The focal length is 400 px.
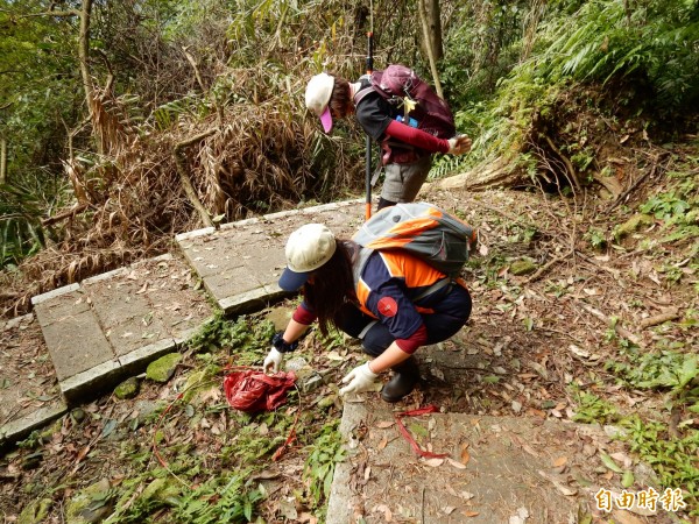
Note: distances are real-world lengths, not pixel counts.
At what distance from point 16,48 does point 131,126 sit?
4.16 metres

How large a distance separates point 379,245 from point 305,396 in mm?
1406

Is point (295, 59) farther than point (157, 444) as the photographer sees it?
Yes

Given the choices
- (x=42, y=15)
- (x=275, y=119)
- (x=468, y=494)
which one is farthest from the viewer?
(x=42, y=15)

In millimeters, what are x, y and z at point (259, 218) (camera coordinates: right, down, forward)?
(-1177, -569, 5164)

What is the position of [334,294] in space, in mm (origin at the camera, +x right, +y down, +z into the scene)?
(-78, 172, 2125)

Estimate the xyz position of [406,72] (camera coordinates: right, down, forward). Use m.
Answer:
(0.40, -1.34, 2.81)

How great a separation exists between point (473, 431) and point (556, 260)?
2043 millimetres

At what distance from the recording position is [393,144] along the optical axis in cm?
296

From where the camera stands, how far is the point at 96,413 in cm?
315

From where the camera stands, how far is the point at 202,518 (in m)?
2.13

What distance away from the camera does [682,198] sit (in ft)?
11.2

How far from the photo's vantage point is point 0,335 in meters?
4.03

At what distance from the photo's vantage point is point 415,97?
282cm

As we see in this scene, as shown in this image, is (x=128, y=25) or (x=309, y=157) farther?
(x=128, y=25)

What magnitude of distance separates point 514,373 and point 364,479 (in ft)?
4.36

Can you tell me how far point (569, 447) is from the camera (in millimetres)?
2131

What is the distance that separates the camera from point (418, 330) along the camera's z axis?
6.54 feet

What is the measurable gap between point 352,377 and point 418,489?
2.26 feet

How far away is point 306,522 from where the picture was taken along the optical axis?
2092 mm

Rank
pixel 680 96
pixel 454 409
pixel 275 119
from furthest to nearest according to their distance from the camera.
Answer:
pixel 275 119, pixel 680 96, pixel 454 409

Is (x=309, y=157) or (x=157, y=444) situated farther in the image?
(x=309, y=157)

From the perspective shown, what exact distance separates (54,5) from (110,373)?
26.0 feet
